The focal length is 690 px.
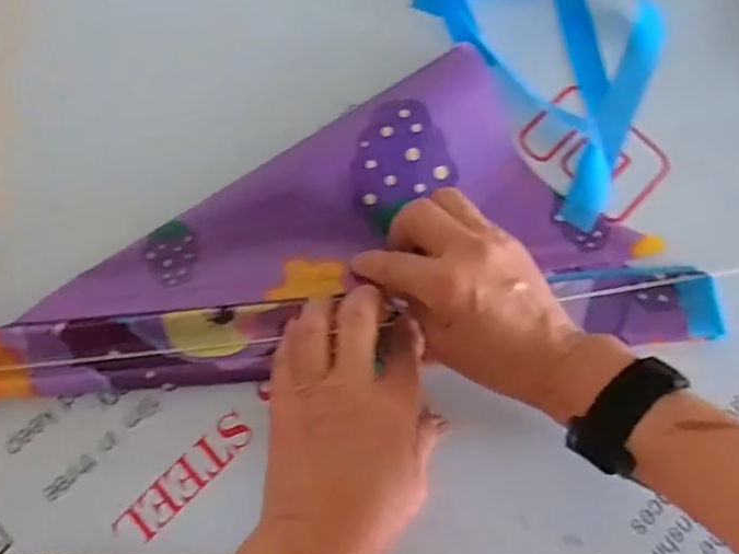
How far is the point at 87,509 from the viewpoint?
0.40 metres

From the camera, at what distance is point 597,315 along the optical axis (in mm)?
449

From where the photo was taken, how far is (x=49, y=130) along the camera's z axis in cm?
46.3

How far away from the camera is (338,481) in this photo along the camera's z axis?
0.35m

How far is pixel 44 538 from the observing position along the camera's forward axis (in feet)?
1.30

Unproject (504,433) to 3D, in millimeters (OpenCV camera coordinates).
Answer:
(83, 96, 433)

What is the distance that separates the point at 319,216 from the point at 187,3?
0.679 ft

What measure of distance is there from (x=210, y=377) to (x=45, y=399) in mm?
102

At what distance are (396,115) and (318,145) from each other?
5.6 cm

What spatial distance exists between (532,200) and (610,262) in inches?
2.55

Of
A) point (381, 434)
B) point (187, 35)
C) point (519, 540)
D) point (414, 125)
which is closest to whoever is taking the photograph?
point (381, 434)

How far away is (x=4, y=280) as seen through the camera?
1.437 feet

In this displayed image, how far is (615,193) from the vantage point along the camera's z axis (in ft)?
1.56

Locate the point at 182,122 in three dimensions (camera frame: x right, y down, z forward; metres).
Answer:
(-0.142, -0.117, 0.511)

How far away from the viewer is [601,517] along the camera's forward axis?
0.43m

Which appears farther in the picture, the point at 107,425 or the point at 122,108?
the point at 122,108

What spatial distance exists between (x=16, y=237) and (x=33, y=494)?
16.5 cm

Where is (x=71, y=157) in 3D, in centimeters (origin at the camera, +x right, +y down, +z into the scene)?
(-21.0, -8.4, 47.3)

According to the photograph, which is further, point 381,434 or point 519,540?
point 519,540

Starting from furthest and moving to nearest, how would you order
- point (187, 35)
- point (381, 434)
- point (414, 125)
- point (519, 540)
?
1. point (187, 35)
2. point (414, 125)
3. point (519, 540)
4. point (381, 434)

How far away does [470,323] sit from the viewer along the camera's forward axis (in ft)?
1.22

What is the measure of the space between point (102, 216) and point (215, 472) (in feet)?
0.66

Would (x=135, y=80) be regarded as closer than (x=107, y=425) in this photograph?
No
